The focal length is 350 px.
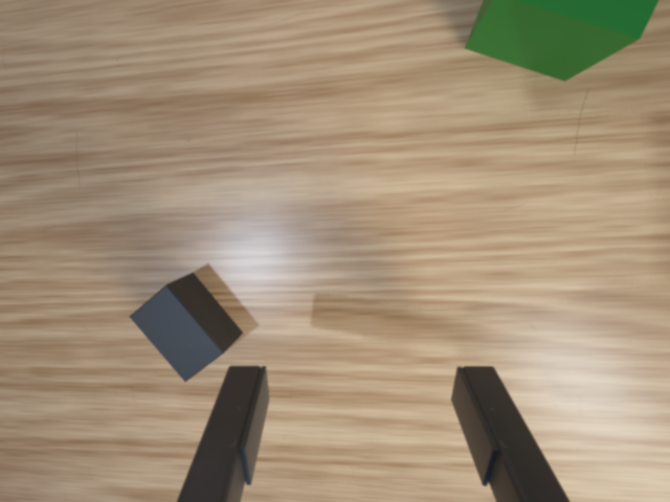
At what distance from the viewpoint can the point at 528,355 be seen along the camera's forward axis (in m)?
0.181

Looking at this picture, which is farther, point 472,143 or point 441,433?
point 441,433

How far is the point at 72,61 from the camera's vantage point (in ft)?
0.605

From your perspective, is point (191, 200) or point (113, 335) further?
point (113, 335)

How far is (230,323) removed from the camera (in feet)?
0.641

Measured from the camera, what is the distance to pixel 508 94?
0.160 m

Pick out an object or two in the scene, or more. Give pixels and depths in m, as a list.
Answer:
- block [186,325]: 0.175 m

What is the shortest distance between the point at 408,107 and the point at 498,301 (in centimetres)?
10.6

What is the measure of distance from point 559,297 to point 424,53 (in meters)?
0.134

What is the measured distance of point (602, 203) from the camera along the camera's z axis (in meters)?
0.164

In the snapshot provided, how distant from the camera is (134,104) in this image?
0.604 ft

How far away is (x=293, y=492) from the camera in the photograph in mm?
216

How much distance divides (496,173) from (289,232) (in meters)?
0.107

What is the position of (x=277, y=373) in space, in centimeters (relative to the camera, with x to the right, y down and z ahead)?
(-3.3, 7.1, 20.2)

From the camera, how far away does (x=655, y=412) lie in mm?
178

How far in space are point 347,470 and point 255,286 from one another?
0.402 feet

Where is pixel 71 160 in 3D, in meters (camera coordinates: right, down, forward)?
(-0.146, -0.050, 0.195)

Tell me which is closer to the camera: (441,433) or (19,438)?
(441,433)
